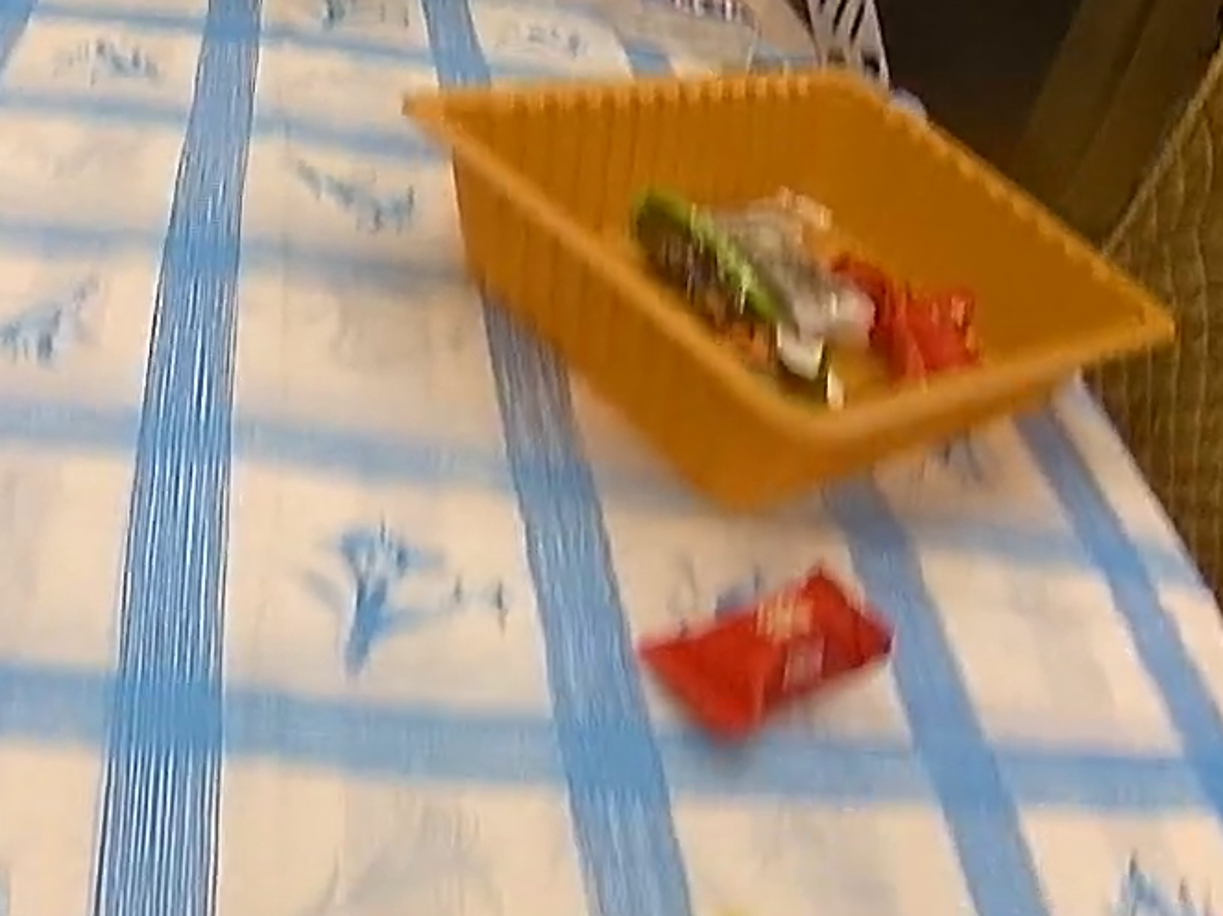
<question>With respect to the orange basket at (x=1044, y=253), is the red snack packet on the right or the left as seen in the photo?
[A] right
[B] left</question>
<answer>[B] left</answer>
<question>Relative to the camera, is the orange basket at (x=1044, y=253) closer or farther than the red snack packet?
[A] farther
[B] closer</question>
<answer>[A] farther</answer>
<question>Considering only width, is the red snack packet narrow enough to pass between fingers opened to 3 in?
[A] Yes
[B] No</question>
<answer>[A] Yes</answer>
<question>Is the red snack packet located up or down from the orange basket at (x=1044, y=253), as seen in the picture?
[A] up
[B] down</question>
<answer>[B] down</answer>
